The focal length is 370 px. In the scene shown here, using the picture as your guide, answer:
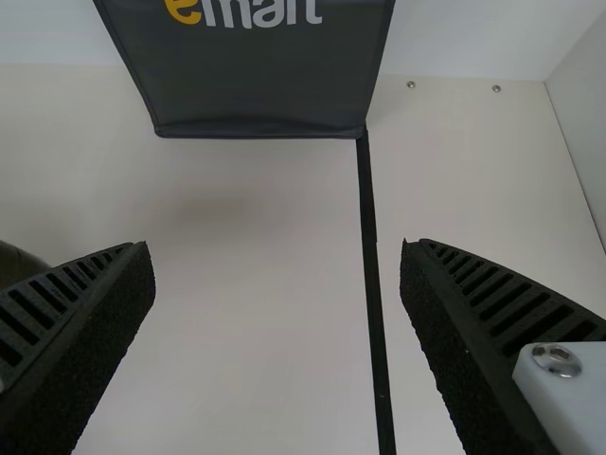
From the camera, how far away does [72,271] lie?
0.299ft

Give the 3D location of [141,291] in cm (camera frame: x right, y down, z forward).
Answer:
(-4.7, 1.9, 10.8)

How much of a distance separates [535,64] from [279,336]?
1.857ft

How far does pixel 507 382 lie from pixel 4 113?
0.69 metres

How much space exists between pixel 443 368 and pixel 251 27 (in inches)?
14.62

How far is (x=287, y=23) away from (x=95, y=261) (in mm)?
339

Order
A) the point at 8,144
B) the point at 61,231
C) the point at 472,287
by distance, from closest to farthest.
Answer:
1. the point at 472,287
2. the point at 61,231
3. the point at 8,144

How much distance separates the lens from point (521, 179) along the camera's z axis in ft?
1.72

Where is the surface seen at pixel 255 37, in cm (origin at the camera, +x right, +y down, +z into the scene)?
(-4.9, -19.2, 37.5)

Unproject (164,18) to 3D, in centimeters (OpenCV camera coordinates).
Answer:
(-13.6, -20.3, 35.9)

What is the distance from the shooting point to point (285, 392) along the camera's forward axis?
1.295 ft

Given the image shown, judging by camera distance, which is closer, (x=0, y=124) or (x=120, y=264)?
(x=120, y=264)

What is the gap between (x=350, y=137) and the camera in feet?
1.76

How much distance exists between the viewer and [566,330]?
0.236ft

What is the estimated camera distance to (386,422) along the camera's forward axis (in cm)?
38.7

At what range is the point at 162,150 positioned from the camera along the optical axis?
1.695 feet

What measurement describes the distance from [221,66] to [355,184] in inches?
8.80

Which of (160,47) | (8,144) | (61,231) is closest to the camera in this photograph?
(160,47)

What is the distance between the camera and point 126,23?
1.210 feet

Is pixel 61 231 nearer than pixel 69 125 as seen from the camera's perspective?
Yes

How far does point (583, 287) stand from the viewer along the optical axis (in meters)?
0.46

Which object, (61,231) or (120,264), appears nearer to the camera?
(120,264)

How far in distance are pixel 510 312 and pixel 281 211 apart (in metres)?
0.41
